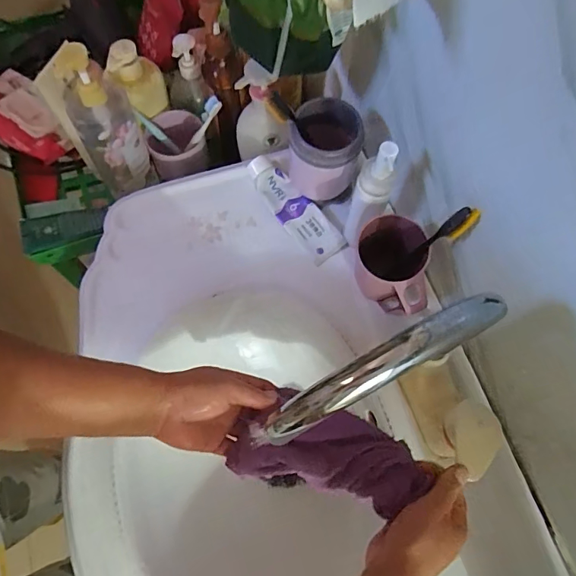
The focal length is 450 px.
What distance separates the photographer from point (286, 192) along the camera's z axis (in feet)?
2.03

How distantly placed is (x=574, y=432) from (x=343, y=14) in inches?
17.76

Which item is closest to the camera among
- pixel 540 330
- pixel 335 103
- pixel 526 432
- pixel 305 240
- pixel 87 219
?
pixel 540 330

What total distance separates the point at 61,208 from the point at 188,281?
0.888 ft

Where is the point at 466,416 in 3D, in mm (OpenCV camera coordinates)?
(179, 129, 453)

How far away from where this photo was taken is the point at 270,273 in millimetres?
594

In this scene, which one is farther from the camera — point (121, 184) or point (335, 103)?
point (121, 184)

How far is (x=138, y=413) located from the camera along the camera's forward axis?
378mm

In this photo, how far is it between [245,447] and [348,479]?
0.352ft

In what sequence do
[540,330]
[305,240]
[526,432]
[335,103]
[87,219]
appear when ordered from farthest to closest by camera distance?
[87,219] → [305,240] → [335,103] → [526,432] → [540,330]

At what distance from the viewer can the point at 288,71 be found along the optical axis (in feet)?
1.64

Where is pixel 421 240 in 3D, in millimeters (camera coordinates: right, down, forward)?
(143, -51, 483)

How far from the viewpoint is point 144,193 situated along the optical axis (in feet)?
2.04

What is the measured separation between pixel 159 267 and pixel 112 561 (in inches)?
13.16

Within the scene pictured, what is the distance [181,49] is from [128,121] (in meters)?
0.14

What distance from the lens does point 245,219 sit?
0.61 metres

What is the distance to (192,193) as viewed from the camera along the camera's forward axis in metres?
0.62

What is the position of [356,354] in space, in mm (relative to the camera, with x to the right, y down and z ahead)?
(85, 82, 558)

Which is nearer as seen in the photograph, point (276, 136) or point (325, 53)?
point (325, 53)

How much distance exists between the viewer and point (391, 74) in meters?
0.50

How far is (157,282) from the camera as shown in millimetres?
586

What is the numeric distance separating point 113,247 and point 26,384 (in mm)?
281

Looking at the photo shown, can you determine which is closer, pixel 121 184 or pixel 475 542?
pixel 475 542
